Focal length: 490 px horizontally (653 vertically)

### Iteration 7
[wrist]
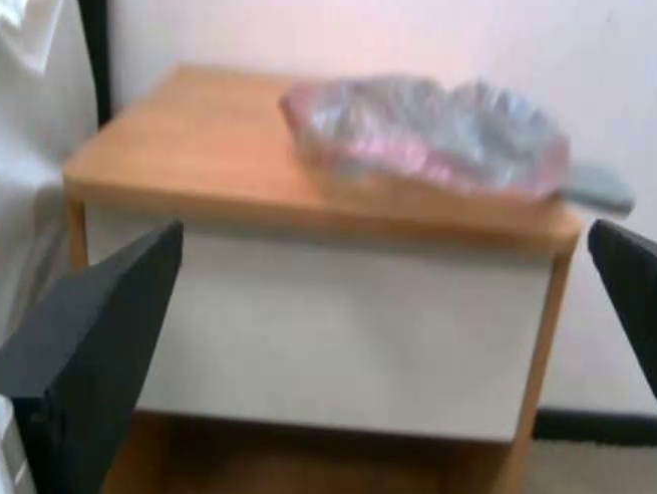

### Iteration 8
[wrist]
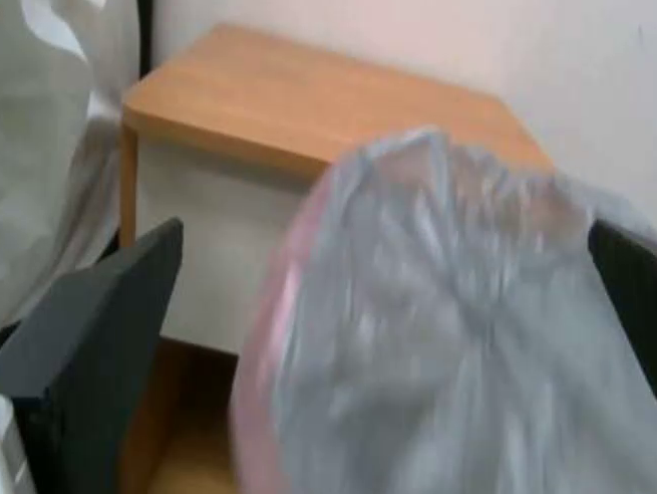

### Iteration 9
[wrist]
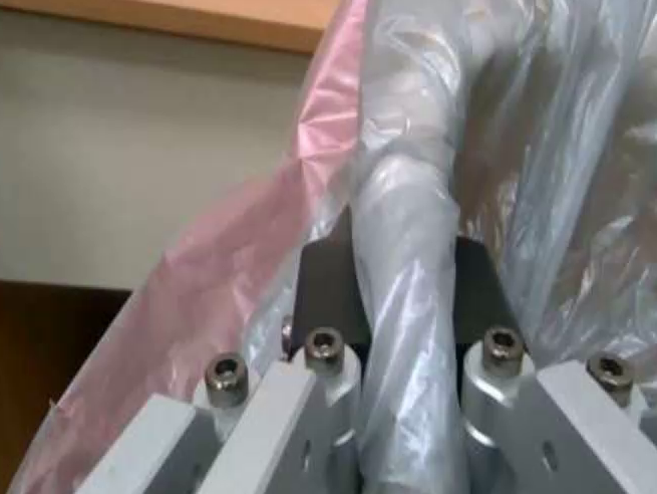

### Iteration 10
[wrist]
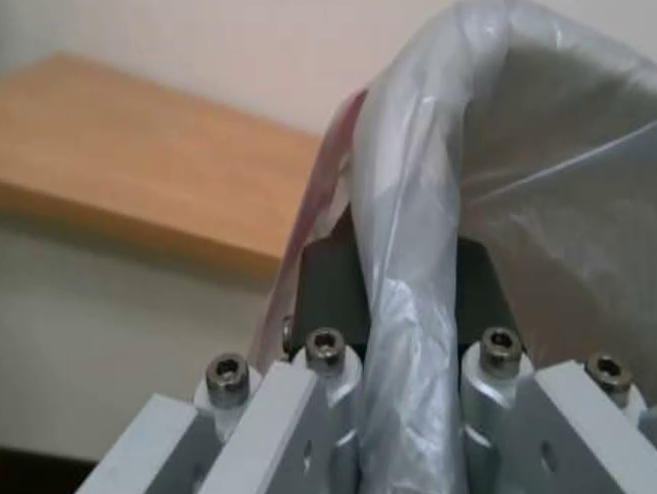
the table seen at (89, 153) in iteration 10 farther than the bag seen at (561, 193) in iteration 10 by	0.221 m
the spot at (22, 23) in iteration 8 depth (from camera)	0.188 m
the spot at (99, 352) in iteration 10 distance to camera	0.341 m
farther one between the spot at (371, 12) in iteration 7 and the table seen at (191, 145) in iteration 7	the spot at (371, 12) in iteration 7
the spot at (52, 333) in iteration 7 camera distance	0.086 m
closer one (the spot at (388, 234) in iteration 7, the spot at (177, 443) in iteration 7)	the spot at (388, 234) in iteration 7
